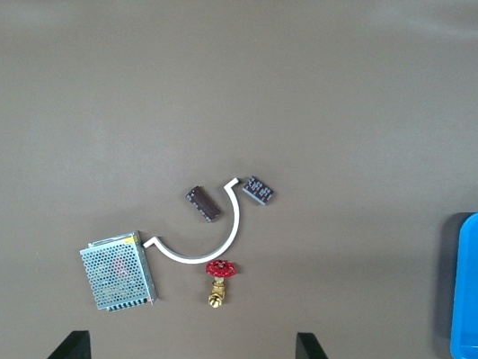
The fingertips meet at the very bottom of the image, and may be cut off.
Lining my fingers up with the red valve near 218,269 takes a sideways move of 1.6cm right.
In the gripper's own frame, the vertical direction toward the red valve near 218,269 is down.
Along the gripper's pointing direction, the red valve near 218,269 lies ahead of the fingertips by 41.9cm.
